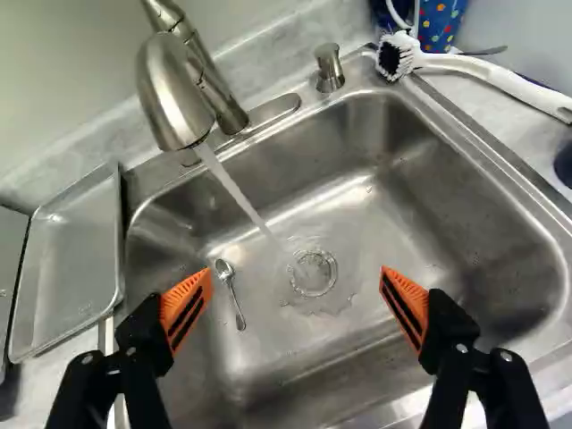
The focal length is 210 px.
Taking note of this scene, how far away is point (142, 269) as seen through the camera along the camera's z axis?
36.4 centimetres

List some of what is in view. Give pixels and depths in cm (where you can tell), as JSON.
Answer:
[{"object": "small metal spoon", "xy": [234, 299], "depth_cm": 49.8}, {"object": "brushed-metal faucet", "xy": [174, 99], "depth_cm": 15.4}, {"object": "shallow metal tray", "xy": [76, 259], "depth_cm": 38.0}, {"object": "round glassy-looking ring", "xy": [313, 273]}, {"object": "running water", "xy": [237, 191]}, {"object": "stainless-steel sink", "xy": [260, 376], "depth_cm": 42.0}]

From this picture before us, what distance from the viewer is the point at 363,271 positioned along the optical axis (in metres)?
0.452

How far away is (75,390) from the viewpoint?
0.085 m

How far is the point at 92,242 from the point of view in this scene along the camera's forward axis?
15.24 inches

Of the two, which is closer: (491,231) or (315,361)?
(491,231)

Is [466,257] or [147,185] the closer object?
[466,257]

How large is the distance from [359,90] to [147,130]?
0.413 metres

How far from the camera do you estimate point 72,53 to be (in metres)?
0.311

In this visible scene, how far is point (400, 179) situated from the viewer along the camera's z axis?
1.456ft

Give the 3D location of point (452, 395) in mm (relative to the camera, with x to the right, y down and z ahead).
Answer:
(64, 70, 84)

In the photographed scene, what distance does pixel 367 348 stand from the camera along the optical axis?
374 mm

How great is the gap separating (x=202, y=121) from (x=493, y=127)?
0.361m

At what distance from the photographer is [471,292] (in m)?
0.350

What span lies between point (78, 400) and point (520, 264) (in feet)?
1.337

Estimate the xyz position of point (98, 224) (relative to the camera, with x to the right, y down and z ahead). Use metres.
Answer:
(-0.375, 0.003, 0.403)

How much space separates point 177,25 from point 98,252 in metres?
0.378

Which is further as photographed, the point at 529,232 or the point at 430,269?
the point at 430,269
